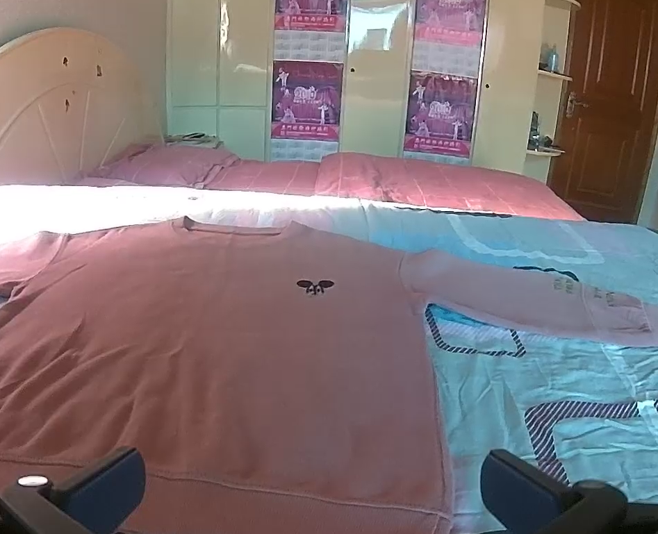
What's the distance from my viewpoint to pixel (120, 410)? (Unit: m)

0.456 metres

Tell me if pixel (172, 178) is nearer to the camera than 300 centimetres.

Yes

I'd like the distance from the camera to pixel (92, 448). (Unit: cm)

40.8 centimetres

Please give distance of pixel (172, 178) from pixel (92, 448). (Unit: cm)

172.8 centimetres

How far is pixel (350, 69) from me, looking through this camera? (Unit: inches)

110.6 inches

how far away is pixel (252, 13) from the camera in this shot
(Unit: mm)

2678 millimetres

